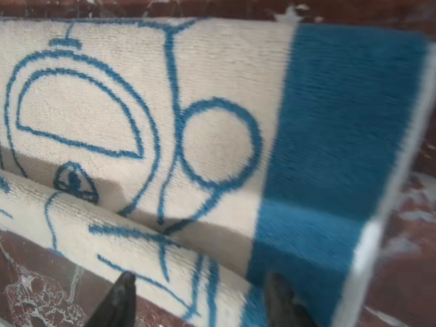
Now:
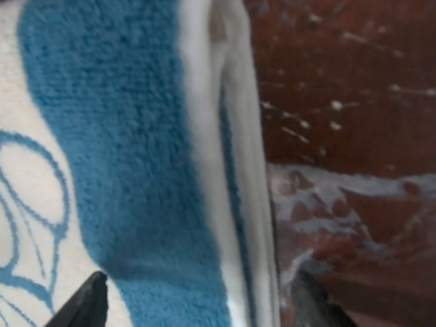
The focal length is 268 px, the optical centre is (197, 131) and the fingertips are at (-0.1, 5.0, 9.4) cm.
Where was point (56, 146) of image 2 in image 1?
[273, 119]
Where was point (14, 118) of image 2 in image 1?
[245, 92]
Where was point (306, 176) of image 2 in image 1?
[421, 181]
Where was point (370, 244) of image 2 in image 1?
out of view
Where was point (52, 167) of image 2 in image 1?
[253, 132]
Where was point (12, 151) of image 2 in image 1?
[215, 115]
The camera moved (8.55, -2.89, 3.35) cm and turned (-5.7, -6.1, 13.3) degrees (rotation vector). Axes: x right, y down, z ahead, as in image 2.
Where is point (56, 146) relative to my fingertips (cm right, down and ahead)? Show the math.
Match in image 1: (273, 119)
Lens distortion: small
With the camera's turn undone = (273, 119) rotated by (5.7, 6.1, -13.3) degrees = (298, 70)
Disparity in x = 298 − 56 = 242 px
Pixels from centre = 298 − 197 = 101 px
Depth = (focal length × move right − pixels from centre × move ahead) ÷ disparity = (268 × 8.55 − 101 × 3.35) ÷ 242 = (2291.4 − 338.35) ÷ 242 = 1953.05 ÷ 242 = 8.1 cm
Right of the camera = (x − centre x) × depth ÷ focal length = (56 − 197) × 8.1 ÷ 268 = -4.3 cm
Down from the camera = (y − centre y) × depth ÷ focal length = (146 − 131) × 8.1 ÷ 268 = 0.5 cm
From the fingertips = (right, down, depth) − fingertips = (-4.3, 0.5, 8.1) − (-0.1, 5.0, 9.4) = (-4.2, -4.5, -1.3) cm
Between the fingers? no
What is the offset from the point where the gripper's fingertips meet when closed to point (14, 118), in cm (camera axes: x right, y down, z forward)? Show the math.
Match in image 1: (245, 92)
Lens distortion: small
With the camera's turn undone = (245, 92) rotated by (5.7, 6.1, -13.3) degrees = (262, 49)
Disparity in x = 262 − 14 = 248 px
Pixels from centre = 262 − 197 = 65 px
Depth = (focal length × move right − pixels from centre × move ahead) ÷ disparity = (268 × 8.55 − 65 × 3.35) ÷ 248 = (2291.4 − 217.75) ÷ 248 = 2073.65 ÷ 248 = 8.4 cm
Right of the camera = (x − centre x) × depth ÷ focal length = (14 − 197) × 8.4 ÷ 268 = -5.7 cm
Down from the camera = (y − centre y) × depth ÷ focal length = (118 − 131) × 8.4 ÷ 268 = -0.4 cm
From the fingertips = (right, down, depth) − fingertips = (-5.7, -0.4, 8.4) − (-0.1, 5.0, 9.4) = (-5.6, -5.4, -1.0) cm
Between the fingers? no
